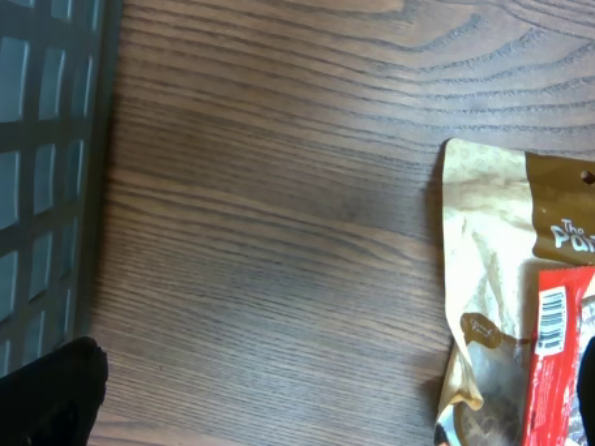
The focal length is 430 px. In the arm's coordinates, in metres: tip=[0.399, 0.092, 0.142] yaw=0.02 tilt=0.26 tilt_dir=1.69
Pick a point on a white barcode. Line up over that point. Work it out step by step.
White barcode: pixel (553, 296)
Going straight down, the gripper lands at: (338, 219)
Gap right in the image ≈ 0.102 m
Gap up in the image ≈ -0.025 m
Image right, in the arm's axes = (cos(yaw), sin(yaw)) = (cos(0.02), sin(0.02)) = (1.000, 0.020)
Image up, in the arm's axes = (-sin(yaw), cos(yaw)) = (-0.020, 1.000)
Move = gap right × image right + gap up × image up = 0.102 × (1.000, 0.020) + (-0.025) × (-0.020, 1.000) = (0.102, -0.023) m
Target = tip + move = (0.399, 0.092) + (0.102, -0.023) = (0.501, 0.069) m
Distance to move = √(0.102² + (-0.023)²) = 0.105 m
Lined up before the move (within 0.02 m)? 0.105 ≥ 0.02, so no
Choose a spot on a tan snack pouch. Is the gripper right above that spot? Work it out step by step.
Tan snack pouch: pixel (544, 211)
Going straight down, the gripper lands at: (338, 219)
Gap right in the image ≈ 0.105 m
Gap up in the image ≈ 0.011 m
Image right, in the arm's axes = (cos(yaw), sin(yaw)) = (cos(0.02), sin(0.02)) = (1.000, 0.020)
Image up, in the arm's axes = (-sin(yaw), cos(yaw)) = (-0.020, 1.000)
Move = gap right × image right + gap up × image up = 0.105 × (1.000, 0.020) + 0.011 × (-0.020, 1.000) = (0.105, 0.013) m
Target = tip + move = (0.399, 0.092) + (0.105, 0.013) = (0.504, 0.105) m
Distance to move = √(0.105² + 0.013²) = 0.106 m
Lined up (within 0.02 m)? 0.106 ≥ 0.02, so no
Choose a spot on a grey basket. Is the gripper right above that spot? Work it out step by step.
Grey basket: pixel (16, 33)
Going straight down, the gripper lands at: (338, 219)
Gap right in the image ≈ -0.103 m
Gap up in the image ≈ 0.081 m
Image right, in the arm's axes = (cos(yaw), sin(yaw)) = (cos(0.02), sin(0.02)) = (1.000, 0.020)
Image up, in the arm's axes = (-sin(yaw), cos(yaw)) = (-0.020, 1.000)
Move = gap right × image right + gap up × image up = -0.103 × (1.000, 0.020) + 0.081 × (-0.020, 1.000) = (-0.105, 0.079) m
Target = tip + move = (0.399, 0.092) + (-0.105, 0.079) = (0.294, 0.171) m
Distance to move = √((-0.105)² + 0.079²) = 0.131 m
Lined up (within 0.02 m)? 0.131 ≥ 0.02, so no
